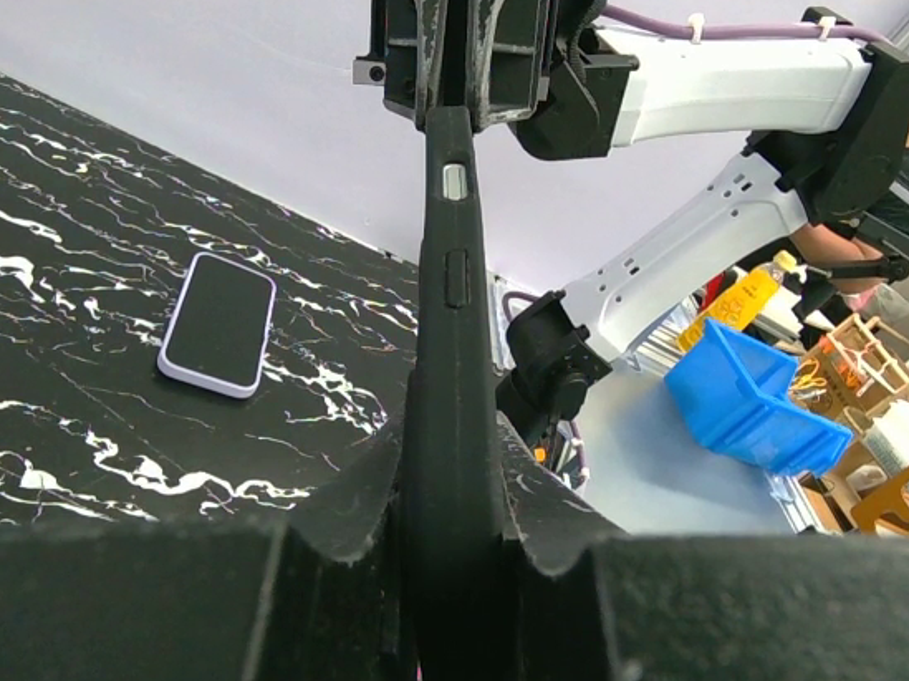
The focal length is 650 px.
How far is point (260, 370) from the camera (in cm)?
52.1
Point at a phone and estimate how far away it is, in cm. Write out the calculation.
Position in the image: (216, 340)
Edges: (173, 309), (265, 339)
Span in pixels = sqrt((265 - 173)**2 + (339 - 309)**2) = 97 px
Physical span ~ 7.4 cm
Distance = focal length * physical span / span in pixels = 650 * 7.4 / 97 = 49.6 cm
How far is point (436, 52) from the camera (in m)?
0.193
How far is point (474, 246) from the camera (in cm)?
12.3
